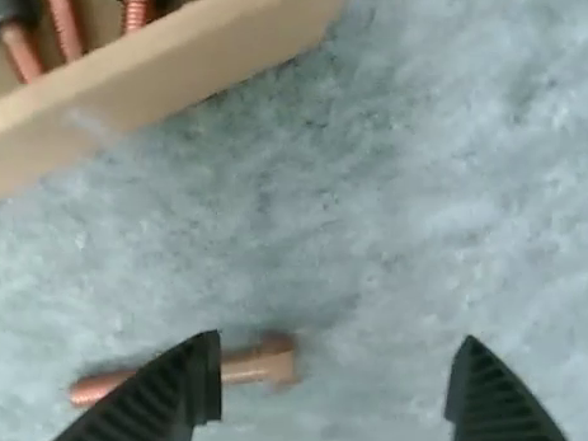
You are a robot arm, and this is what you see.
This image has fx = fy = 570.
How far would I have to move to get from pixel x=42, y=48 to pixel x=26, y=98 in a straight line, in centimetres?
7.6 centimetres
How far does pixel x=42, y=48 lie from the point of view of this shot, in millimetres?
174 millimetres
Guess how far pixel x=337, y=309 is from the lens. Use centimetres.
18.3 centimetres
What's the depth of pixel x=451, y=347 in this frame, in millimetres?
184 millimetres
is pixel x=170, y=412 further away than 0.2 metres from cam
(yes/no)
No
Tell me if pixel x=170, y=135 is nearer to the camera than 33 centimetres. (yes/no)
Yes
